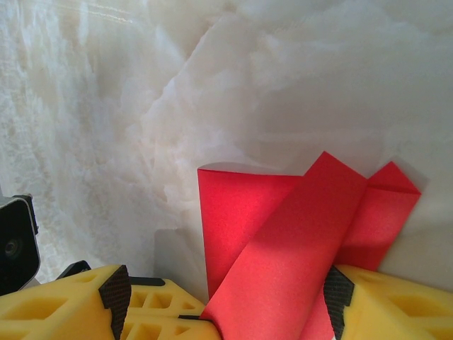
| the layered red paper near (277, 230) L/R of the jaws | right |
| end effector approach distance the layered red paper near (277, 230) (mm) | 6 |
